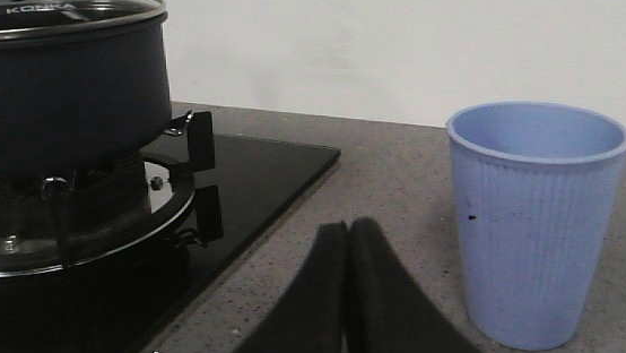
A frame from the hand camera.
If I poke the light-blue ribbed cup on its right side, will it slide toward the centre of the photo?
yes

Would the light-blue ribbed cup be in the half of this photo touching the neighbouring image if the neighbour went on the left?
no

